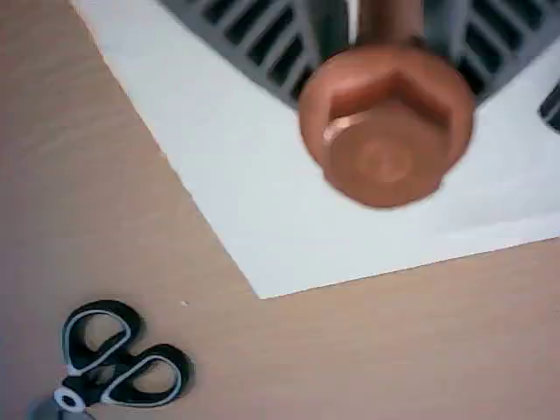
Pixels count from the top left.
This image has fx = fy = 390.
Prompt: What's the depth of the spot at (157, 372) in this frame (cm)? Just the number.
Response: 27.2

